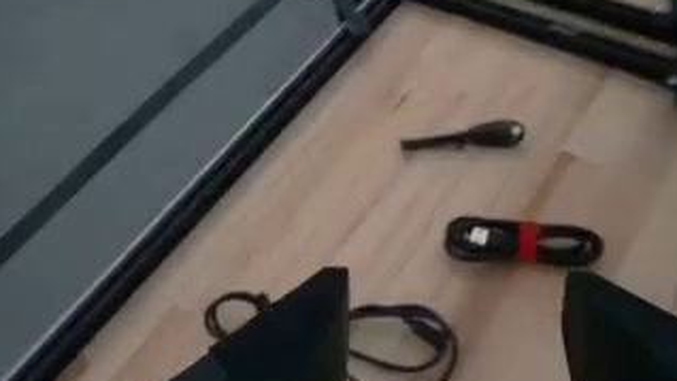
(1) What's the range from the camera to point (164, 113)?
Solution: 195 cm
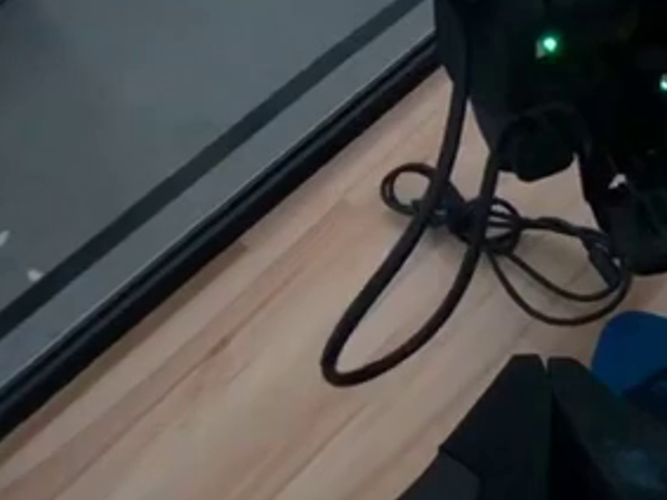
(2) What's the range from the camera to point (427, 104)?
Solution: 63 cm
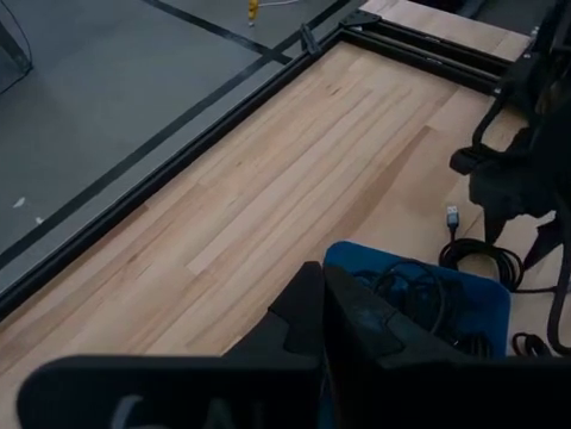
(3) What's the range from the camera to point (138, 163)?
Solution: 179 cm
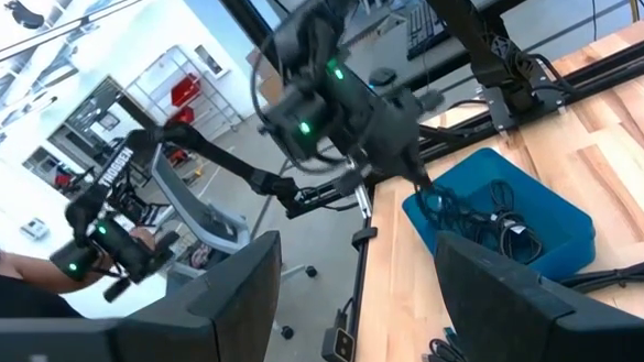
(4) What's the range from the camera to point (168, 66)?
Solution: 546 cm
